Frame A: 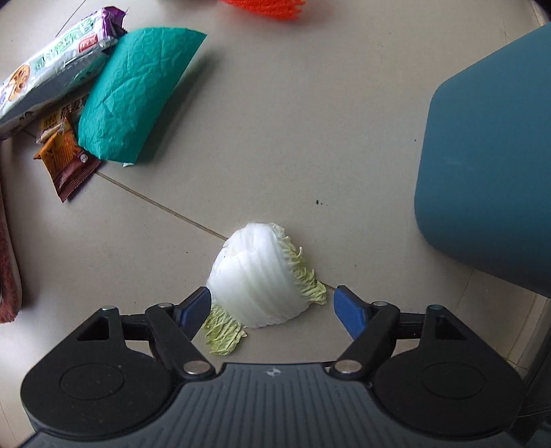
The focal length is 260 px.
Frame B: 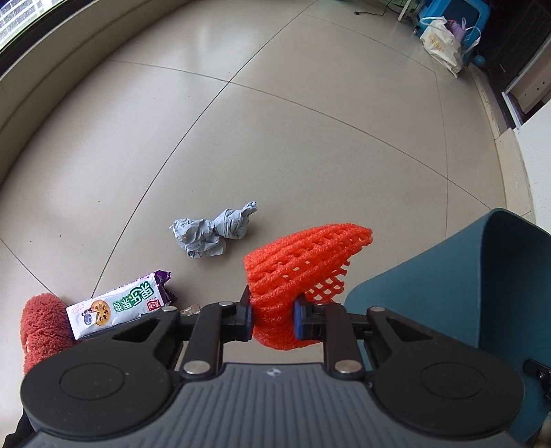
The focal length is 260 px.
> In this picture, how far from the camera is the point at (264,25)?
I'd say 655 mm.
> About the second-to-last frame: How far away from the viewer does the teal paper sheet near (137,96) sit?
132 mm or so.
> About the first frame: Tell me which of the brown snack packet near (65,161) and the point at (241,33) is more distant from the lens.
The point at (241,33) is farther.
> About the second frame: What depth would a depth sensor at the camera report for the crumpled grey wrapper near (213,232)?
378 mm, roughly.
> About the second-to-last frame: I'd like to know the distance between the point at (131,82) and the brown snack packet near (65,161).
I get 91 mm.
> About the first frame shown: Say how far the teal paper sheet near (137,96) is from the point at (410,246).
Close to 256 mm.
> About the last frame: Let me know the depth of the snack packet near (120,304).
The snack packet near (120,304) sits about 298 mm away.
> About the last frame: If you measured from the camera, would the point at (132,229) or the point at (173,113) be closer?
Going with the point at (132,229).
